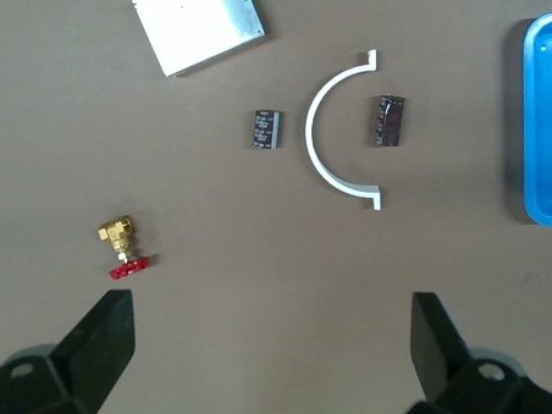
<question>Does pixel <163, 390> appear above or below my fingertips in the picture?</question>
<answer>In the picture, pixel <163, 390> is below the fingertips.</answer>
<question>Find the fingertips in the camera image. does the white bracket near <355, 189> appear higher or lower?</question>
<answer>The white bracket near <355, 189> is higher in the camera image.</answer>
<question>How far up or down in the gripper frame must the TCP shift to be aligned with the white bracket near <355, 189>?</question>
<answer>Move the gripper 3.9 centimeters down.</answer>
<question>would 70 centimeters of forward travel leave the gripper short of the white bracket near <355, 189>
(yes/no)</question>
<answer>no</answer>
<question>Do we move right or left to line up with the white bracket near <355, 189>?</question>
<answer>Right for the white bracket near <355, 189>.</answer>
